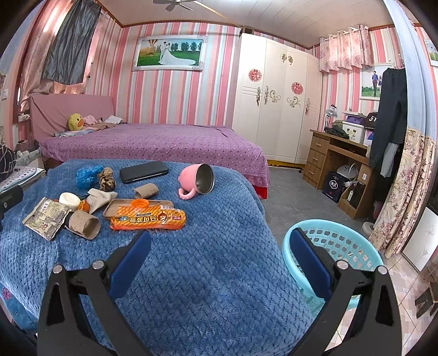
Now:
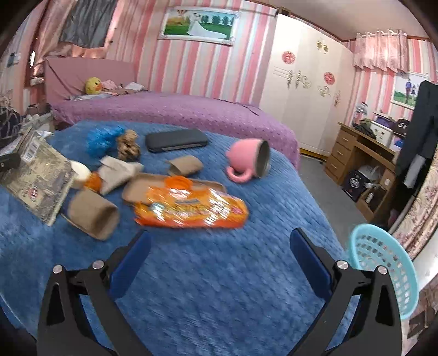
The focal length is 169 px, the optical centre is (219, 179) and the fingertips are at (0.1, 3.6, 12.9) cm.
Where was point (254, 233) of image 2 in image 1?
[189, 232]
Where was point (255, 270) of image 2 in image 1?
[184, 255]
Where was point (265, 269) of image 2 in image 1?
[192, 254]
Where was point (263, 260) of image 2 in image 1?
[191, 249]
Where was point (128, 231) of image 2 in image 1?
[106, 235]
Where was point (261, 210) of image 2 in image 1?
[198, 217]
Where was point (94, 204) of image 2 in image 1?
[84, 218]
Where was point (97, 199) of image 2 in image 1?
[87, 215]
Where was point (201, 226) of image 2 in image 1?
[151, 228]
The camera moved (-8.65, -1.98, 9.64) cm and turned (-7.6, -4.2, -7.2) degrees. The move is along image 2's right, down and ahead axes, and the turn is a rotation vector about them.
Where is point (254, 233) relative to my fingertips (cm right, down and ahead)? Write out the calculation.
Match in image 1: (189, 232)
Lens distortion: too large to triangulate
Depth by eye ≈ 20.4 cm
Right of the camera ≈ 4.5 cm
Down from the camera ≈ 6.9 cm
From the fingertips = (right, down, depth) − fingertips = (4.5, 6.9, 20.4) − (0.1, 3.6, 12.9) = (4.4, 3.3, 7.5) cm
If I closed now, would that point be between the fingertips? no
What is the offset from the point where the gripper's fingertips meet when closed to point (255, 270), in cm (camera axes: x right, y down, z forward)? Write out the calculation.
Match in image 1: (184, 255)
Lens distortion: too large to triangulate
Depth by eye ≈ 15.8 cm
Right of the camera ≈ 3.8 cm
Down from the camera ≈ 9.6 cm
From the fingertips = (right, down, depth) − fingertips = (3.8, 9.6, 15.8) − (0.1, 3.6, 12.9) = (3.7, 6.0, 2.9) cm
If I closed now, would that point be between the fingertips? no
